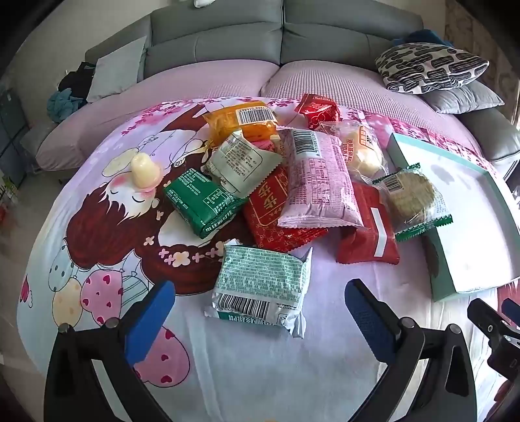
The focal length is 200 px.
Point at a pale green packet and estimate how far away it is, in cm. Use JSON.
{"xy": [260, 289], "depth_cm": 12.6}
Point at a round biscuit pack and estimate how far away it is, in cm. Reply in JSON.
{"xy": [411, 198], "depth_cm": 14.2}
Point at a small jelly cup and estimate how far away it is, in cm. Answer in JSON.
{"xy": [143, 170], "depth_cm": 20.0}
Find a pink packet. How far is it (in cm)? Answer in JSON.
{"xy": [320, 182], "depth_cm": 13.1}
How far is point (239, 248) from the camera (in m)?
0.146
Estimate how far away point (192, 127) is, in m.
0.277
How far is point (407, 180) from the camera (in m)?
0.151
